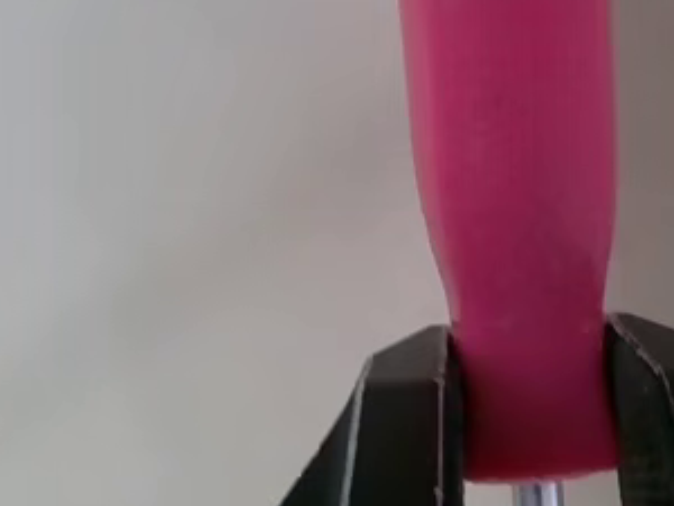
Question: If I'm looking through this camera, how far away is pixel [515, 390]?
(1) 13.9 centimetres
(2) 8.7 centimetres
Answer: 2

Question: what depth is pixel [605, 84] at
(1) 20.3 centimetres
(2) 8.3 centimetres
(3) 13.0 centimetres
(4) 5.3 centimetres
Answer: 2

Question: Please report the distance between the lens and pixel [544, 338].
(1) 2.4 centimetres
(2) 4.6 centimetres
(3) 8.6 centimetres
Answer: 3

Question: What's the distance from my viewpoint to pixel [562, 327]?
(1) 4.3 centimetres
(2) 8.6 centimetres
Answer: 2

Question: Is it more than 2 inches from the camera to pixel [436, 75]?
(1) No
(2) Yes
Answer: 2

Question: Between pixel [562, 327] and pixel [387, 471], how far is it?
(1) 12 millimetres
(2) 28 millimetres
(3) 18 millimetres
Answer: 2

